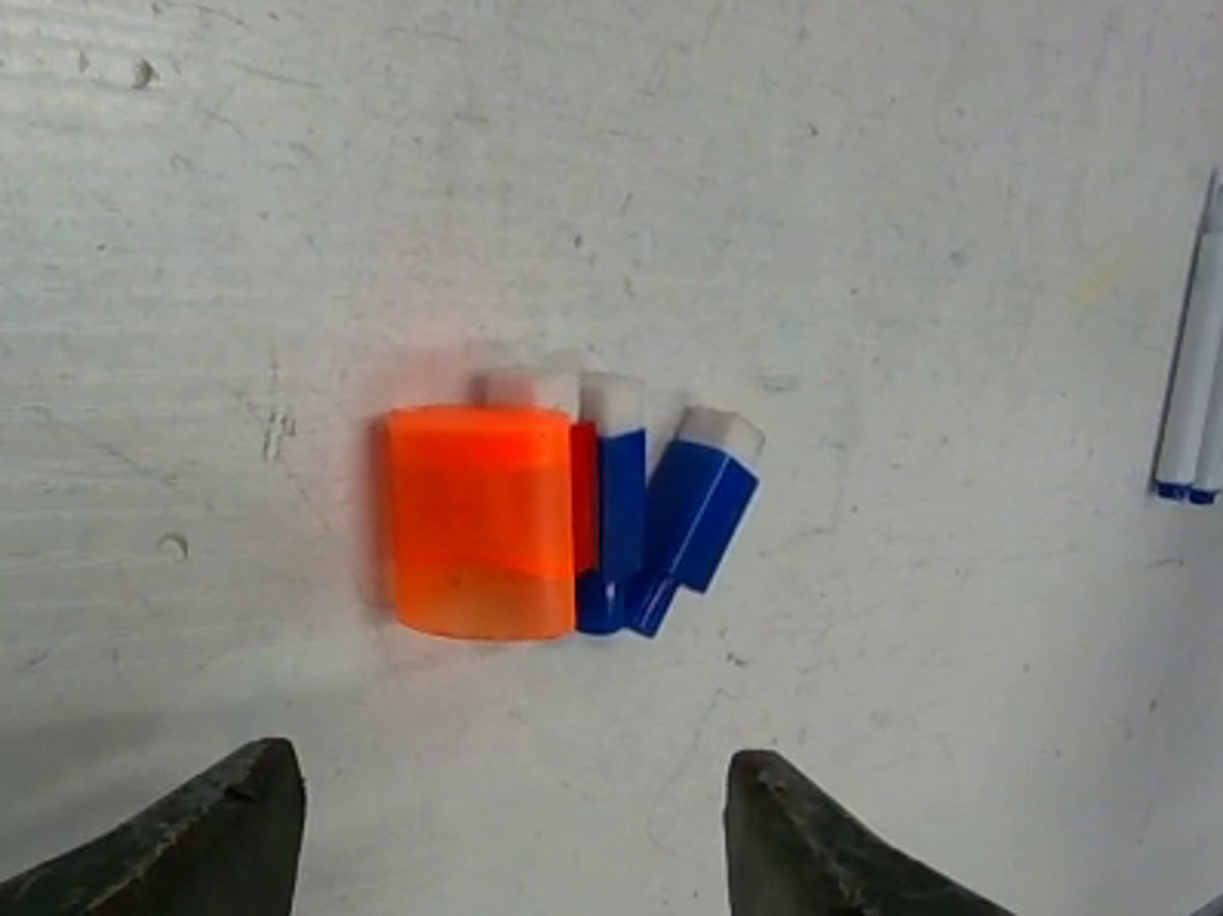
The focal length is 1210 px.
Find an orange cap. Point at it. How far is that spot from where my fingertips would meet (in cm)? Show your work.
Where the fingertips would meet: pixel (508, 774), depth ≈ 14.9 cm
Orange cap: pixel (483, 490), depth ≈ 16.4 cm
Ahead = object depth - fingertip depth = 16.4 - 14.9 = 1.5 cm
Right of the fingertips ≈ -0.4 cm
Down from the fingertips ≈ -3.7 cm
Straight-line distance = √(ahead² + right² + down²) = √(1.5² + (-0.4)² + (-3.7)²) = 4.0 cm
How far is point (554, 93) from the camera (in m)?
0.17
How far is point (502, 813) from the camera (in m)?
0.21
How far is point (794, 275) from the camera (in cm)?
21.8
